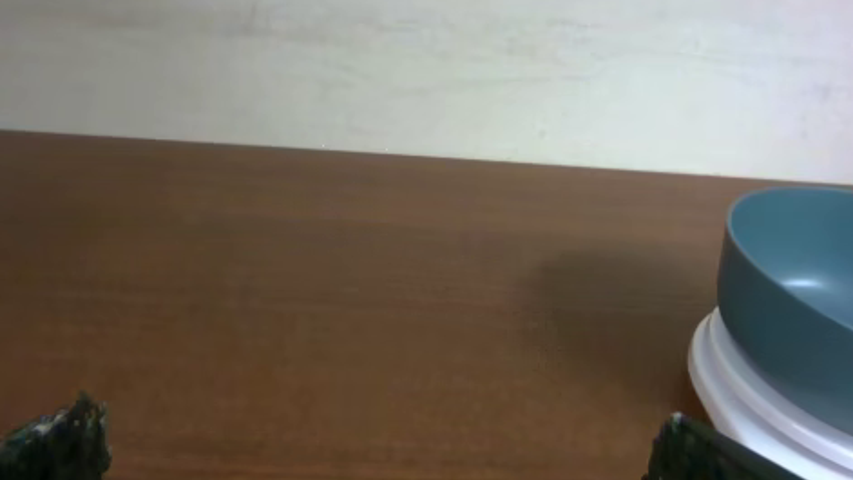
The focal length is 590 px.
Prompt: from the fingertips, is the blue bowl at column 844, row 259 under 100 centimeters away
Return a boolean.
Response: true

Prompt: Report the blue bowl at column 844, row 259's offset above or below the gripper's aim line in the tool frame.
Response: 9.8 centimeters down

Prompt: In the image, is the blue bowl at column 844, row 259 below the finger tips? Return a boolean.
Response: false

